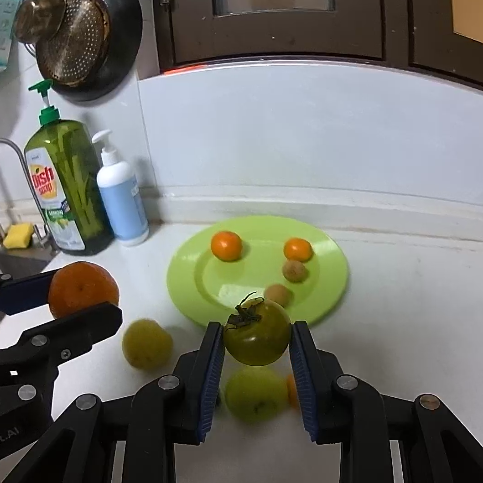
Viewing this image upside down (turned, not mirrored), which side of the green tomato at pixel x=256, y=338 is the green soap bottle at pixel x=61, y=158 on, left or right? right
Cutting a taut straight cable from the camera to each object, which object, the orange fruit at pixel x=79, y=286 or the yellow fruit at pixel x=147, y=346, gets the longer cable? the yellow fruit
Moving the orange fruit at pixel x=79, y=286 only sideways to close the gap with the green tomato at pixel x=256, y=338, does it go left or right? right
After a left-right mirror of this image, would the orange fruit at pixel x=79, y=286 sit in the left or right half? right
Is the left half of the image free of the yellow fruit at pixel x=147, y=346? no
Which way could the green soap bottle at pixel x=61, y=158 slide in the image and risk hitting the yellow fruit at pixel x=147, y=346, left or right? right
